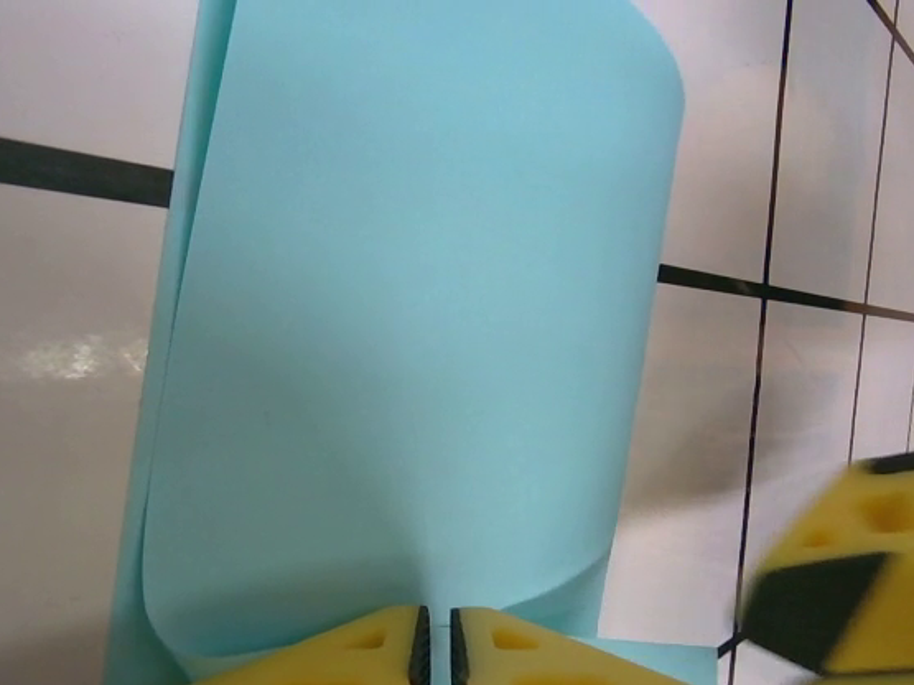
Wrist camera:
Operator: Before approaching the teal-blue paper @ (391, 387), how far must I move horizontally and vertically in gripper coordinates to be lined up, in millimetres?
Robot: 7 to the left and 34 up
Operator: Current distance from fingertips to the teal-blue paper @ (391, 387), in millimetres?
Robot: 37
